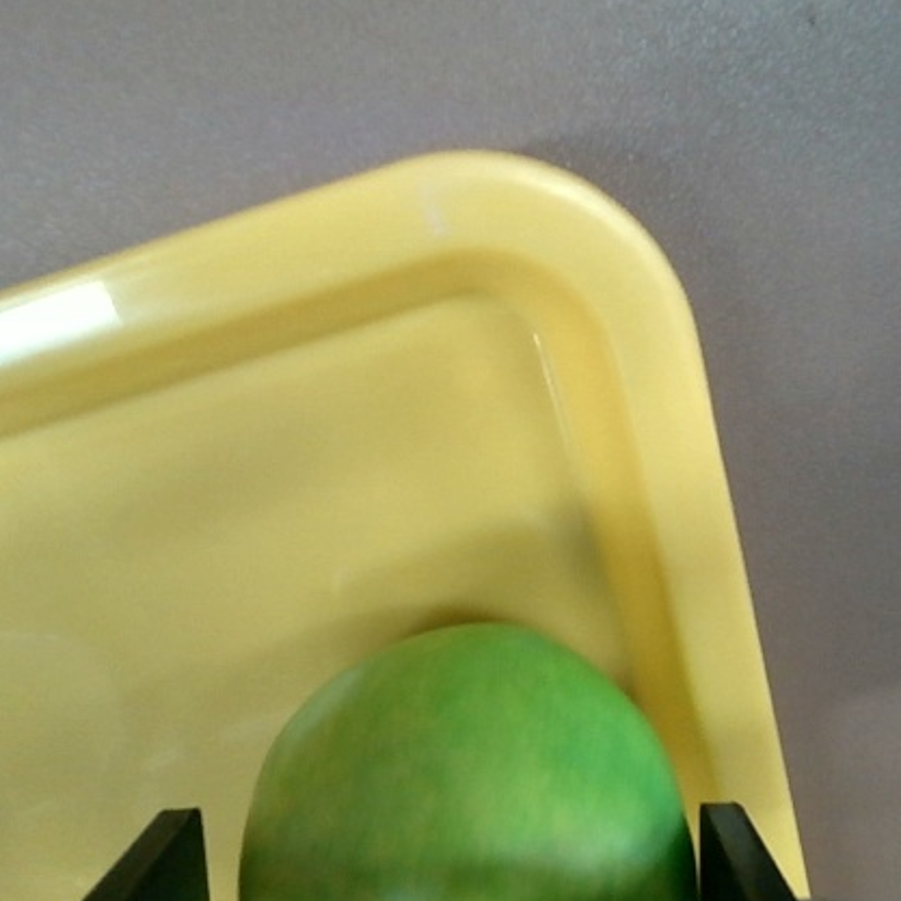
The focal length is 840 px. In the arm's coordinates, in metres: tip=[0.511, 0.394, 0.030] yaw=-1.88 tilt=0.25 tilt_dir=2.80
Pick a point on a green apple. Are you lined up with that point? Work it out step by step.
Green apple: at (467, 858)
Going straight down, the gripper lands at: (453, 822)
Error right in the picture: about 0.005 m
Error up in the picture: about 0.023 m, after correcting for the viewing angle (in raw pixels, the point is below the landing spot)
Picture right, in the arm's axes = (cos(yaw), sin(yaw)) = (cos(-1.88), sin(-1.88)) = (-0.304, -0.953)
Picture up, in the arm's axes = (-sin(yaw), cos(yaw)) = (0.953, -0.304)
Move = error right * picture right + error up * picture up = 0.005 * (-0.304, -0.953) + 0.023 * (0.953, -0.304) = (0.020, -0.012) m
Target = tip + move = (0.511, 0.394) + (0.020, -0.012) = (0.531, 0.382) m
Length of the move = sqrt(0.020^2 + (-0.012)^2) = 0.023 m
Lined up (within 0.02 m)? 0.023 >= 0.02, so no
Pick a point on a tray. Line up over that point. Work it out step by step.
Tray: at (141, 491)
Going straight down, the gripper lands at: (453, 822)
Error right in the picture: about -0.063 m
Error up in the picture: about 0.060 m
Picture right, in the arm's axes = (cos(yaw), sin(yaw)) = (cos(-1.88), sin(-1.88)) = (-0.304, -0.953)
Picture up, in the arm's axes = (-sin(yaw), cos(yaw)) = (0.953, -0.304)
Move = error right * picture right + error up * picture up = -0.063 * (-0.304, -0.953) + 0.060 * (0.953, -0.304) = (0.076, 0.042) m
Target = tip + move = (0.511, 0.394) + (0.076, 0.042) = (0.587, 0.436) m
Length of the move = sqrt(0.076^2 + 0.042^2) = 0.087 m
Lined up to begin with (within 0.02 m)? 0.087 >= 0.02, so no
